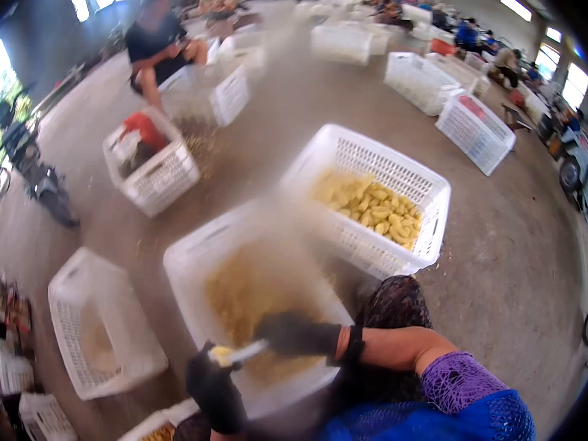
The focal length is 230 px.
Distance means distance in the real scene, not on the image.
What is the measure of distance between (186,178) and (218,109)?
458mm

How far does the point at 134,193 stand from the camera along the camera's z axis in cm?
76.1

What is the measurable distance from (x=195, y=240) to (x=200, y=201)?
46.0cm

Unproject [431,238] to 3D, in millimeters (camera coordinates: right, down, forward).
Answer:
(440, 56, 624)

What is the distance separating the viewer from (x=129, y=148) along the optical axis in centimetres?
98.4

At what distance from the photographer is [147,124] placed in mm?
976

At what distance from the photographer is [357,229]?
0.68 m

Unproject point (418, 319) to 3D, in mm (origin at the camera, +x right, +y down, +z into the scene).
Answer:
(223, 170, 326)

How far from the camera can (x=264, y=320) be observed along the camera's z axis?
0.72 m

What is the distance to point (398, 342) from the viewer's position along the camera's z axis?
0.29 metres

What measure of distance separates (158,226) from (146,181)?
0.730 feet

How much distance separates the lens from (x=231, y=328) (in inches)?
27.36

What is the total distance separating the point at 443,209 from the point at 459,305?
45.0 centimetres

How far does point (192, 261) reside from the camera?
0.64m

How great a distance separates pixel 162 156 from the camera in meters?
0.76

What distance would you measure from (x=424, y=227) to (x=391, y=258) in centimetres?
22.7

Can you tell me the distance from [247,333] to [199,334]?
250mm

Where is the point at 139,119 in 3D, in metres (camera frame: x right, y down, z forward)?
(-0.836, -0.567, 0.936)
